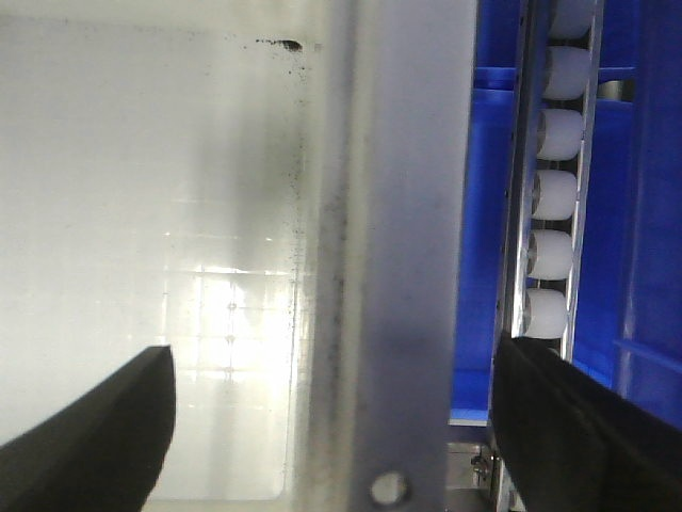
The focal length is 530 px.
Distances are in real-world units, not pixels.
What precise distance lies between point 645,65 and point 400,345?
0.287 metres

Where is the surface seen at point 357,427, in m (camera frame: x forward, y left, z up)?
(0.082, -0.002, -0.029)

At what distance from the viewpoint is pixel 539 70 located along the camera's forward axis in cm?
31.6

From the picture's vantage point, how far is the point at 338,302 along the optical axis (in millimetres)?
89

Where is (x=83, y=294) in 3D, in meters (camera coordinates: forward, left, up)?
(0.290, 0.140, -0.032)

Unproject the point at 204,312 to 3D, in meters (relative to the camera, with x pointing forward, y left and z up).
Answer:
(0.295, 0.077, -0.042)

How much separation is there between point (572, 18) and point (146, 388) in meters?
0.317

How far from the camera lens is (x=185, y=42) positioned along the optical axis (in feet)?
0.950

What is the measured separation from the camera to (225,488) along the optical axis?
0.976ft

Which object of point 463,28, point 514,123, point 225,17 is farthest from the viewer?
point 514,123

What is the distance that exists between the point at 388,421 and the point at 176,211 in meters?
0.237

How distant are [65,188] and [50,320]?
0.236 ft

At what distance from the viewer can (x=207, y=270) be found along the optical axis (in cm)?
29.5

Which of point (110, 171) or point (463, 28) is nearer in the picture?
point (463, 28)

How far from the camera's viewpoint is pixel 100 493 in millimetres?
78

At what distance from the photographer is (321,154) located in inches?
11.21

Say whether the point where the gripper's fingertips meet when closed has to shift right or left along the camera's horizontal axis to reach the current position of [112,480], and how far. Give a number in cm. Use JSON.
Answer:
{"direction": "left", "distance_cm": 3.6}

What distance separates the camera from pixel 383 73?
83mm

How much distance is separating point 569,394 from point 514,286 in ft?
0.764

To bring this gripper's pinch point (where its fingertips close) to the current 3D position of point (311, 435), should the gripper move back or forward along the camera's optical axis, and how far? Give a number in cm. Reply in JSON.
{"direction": "back", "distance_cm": 2.9}

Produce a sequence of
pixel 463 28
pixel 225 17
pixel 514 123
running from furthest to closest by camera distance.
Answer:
pixel 514 123
pixel 225 17
pixel 463 28

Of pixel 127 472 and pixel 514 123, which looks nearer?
pixel 127 472

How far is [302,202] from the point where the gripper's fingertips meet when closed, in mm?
187

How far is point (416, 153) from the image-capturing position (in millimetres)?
83

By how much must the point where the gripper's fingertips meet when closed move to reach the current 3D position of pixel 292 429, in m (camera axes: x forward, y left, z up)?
(0.183, 0.028, -0.080)

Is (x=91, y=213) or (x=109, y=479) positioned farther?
(x=91, y=213)

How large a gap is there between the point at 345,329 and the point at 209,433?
0.792ft
